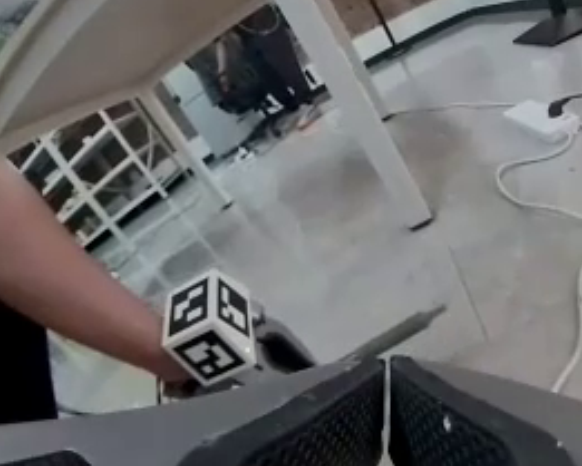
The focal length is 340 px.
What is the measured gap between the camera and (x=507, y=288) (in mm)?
403

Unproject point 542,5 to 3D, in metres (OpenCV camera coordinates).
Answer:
(1.504, -1.440, 1.433)

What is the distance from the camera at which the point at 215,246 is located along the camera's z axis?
1334mm

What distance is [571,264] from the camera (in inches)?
13.86

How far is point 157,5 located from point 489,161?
0.81 metres

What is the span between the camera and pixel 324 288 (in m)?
0.68

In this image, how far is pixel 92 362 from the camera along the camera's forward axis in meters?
1.24

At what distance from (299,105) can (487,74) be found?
6.038 feet

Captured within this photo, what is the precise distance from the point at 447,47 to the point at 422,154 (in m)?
1.56

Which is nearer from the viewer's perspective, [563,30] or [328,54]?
[328,54]

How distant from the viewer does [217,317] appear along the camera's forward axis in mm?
306

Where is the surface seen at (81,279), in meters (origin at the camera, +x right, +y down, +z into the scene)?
(-0.192, 0.044, 0.302)

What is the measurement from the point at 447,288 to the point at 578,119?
47.8cm

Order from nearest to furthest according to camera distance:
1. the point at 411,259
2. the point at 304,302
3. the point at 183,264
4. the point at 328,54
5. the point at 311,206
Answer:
1. the point at 328,54
2. the point at 411,259
3. the point at 304,302
4. the point at 311,206
5. the point at 183,264

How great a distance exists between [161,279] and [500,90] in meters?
1.49

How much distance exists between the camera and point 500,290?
40.8 cm

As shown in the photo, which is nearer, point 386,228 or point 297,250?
point 386,228

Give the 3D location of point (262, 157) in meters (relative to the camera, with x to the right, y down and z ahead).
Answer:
(-0.200, -0.495, 2.231)

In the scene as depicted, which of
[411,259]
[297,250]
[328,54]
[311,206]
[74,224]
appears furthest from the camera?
[74,224]

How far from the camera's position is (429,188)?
71.9 centimetres

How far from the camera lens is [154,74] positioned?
126.5 centimetres

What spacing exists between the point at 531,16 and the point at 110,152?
4.20 m

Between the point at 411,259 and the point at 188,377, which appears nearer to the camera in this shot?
the point at 188,377
